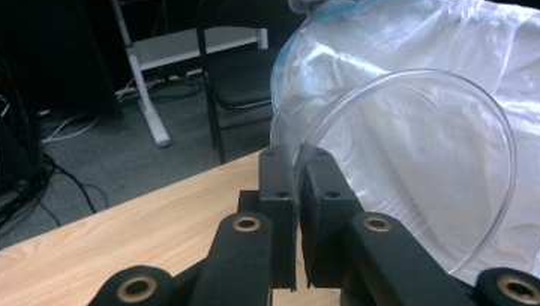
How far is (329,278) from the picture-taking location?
0.271 feet

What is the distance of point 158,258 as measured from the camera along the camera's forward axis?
380 millimetres

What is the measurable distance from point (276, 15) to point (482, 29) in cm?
70.0

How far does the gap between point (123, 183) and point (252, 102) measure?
73.6 cm

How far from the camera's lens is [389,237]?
0.068 meters

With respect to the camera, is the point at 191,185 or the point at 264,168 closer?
the point at 264,168

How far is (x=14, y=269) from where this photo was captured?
0.376m

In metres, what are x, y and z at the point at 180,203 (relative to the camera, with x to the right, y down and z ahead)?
(-0.125, 0.070, 0.450)

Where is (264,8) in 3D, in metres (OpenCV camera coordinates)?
(-0.015, -0.388, 0.883)

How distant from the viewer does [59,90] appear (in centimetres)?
159.3

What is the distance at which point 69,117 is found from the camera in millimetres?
1826

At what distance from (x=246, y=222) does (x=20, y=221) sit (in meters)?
1.551

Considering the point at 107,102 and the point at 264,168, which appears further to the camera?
the point at 107,102

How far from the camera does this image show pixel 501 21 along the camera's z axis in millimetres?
282

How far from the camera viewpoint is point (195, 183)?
480 millimetres

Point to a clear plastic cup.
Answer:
[426, 168]

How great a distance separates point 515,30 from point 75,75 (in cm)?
165.8

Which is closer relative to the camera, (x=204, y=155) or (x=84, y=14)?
(x=84, y=14)
